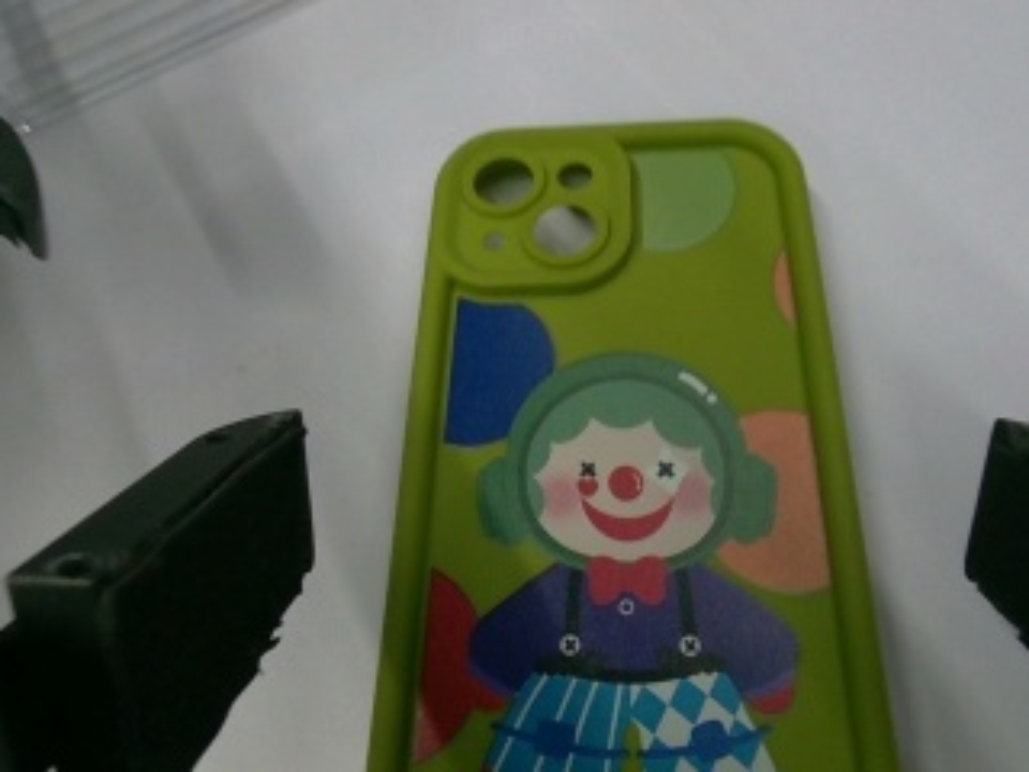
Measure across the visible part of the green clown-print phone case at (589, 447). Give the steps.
Real size ≈ 7.4 cm
Edges: (406, 447), (844, 447)
Size in the image = 844 - 406 = 438 px
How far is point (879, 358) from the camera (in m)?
0.134
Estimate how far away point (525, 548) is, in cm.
11.4
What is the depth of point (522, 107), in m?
0.169
